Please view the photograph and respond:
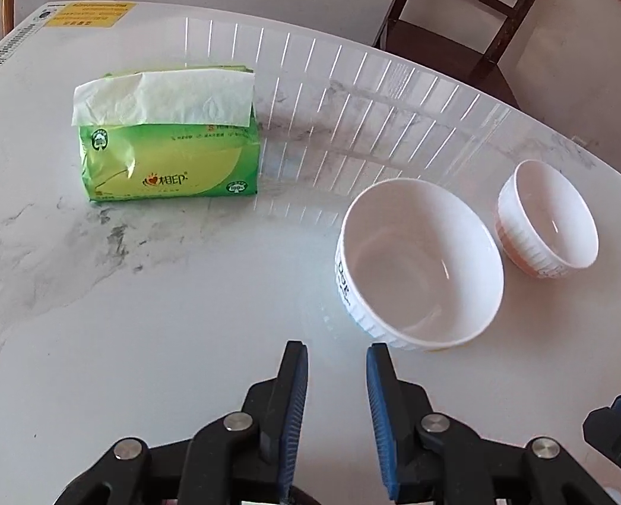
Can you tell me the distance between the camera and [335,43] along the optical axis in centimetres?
41.0

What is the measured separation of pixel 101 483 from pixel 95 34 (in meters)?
0.487

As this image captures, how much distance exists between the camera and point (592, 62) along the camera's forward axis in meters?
0.786

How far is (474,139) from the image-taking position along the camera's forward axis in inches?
15.07

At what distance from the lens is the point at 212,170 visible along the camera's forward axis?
23.6 centimetres

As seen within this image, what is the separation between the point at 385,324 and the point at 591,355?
27.9 cm

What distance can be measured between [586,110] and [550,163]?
0.930 m

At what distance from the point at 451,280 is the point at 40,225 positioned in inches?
12.81

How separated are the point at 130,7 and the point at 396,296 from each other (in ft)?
1.651

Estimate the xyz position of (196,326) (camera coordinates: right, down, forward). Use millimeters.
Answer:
(-76, 48, 228)

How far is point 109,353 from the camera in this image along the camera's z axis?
206 mm

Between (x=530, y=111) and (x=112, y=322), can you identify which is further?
(x=530, y=111)

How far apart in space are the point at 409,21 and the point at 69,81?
0.878m

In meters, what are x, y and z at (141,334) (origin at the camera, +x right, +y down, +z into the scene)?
(-0.112, 0.053, 0.217)

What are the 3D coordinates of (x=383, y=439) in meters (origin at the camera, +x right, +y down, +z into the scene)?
(0.017, 0.045, 0.079)

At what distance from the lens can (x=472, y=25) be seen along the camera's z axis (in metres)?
0.806

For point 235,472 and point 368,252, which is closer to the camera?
point 235,472

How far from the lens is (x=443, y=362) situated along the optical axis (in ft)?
0.830

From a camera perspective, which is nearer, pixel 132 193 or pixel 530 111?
pixel 132 193

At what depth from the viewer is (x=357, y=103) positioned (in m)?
0.361

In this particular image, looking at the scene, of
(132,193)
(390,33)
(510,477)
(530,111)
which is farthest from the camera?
(530,111)

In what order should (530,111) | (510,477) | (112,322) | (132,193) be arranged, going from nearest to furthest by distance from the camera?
(510,477) → (112,322) → (132,193) → (530,111)

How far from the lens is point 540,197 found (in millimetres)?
314
